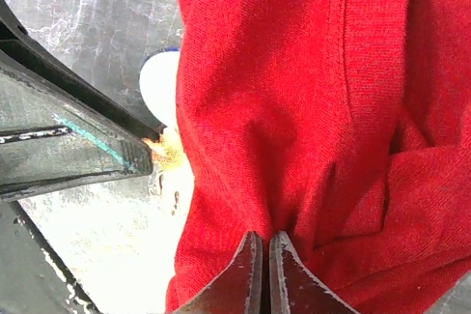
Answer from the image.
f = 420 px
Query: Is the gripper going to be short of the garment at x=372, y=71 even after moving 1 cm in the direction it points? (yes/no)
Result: Yes.
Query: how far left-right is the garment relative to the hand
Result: Right 3.0 cm.
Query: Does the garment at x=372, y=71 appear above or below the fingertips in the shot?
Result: Above.
